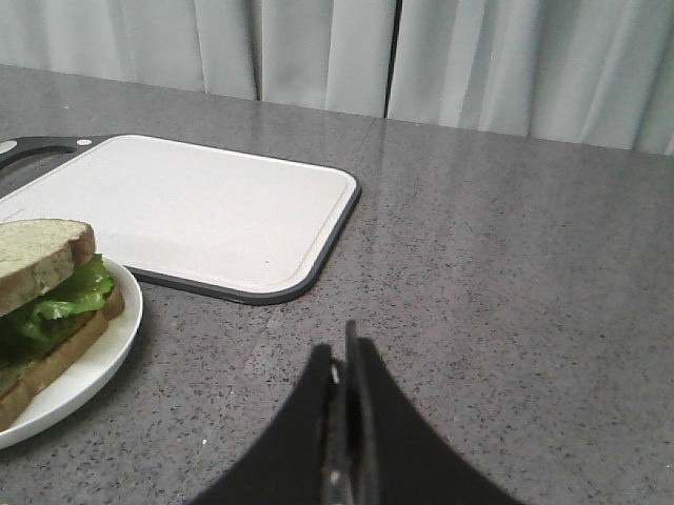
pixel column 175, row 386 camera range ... 32cm
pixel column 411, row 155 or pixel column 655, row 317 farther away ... pixel column 411, row 155
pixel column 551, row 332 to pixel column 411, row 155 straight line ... 32cm
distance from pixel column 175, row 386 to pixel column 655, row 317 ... 36cm
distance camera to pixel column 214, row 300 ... 39cm
